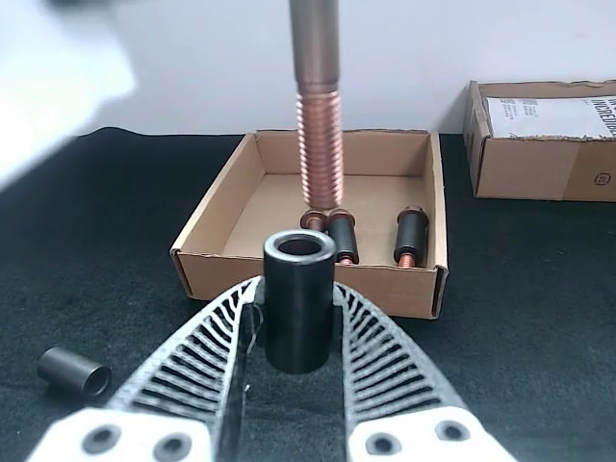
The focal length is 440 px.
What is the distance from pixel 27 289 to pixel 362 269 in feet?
0.75

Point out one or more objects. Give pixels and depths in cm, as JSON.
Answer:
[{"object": "sleeve", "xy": [299, 333], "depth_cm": 11.7}, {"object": "cardboard box", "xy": [221, 264], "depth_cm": 24.4}]

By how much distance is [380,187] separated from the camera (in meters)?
0.35

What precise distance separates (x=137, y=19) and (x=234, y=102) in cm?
11.0

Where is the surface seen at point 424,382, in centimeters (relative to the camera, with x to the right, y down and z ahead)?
(2.4, 3.2, 8.9)

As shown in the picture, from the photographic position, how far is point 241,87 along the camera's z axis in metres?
0.42

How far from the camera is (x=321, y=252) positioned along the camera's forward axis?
114 mm

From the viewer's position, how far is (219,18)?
1.254 ft

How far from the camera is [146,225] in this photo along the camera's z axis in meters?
0.34

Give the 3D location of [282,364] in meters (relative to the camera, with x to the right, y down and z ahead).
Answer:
(-0.006, 0.039, 0.123)

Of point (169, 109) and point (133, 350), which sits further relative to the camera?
point (169, 109)

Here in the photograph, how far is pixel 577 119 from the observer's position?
332 millimetres

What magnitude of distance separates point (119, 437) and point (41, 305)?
0.820 feet

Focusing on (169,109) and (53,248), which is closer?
(53,248)

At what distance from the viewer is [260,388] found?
0.738ft

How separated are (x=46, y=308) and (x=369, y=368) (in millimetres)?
258

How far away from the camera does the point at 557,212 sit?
308 millimetres
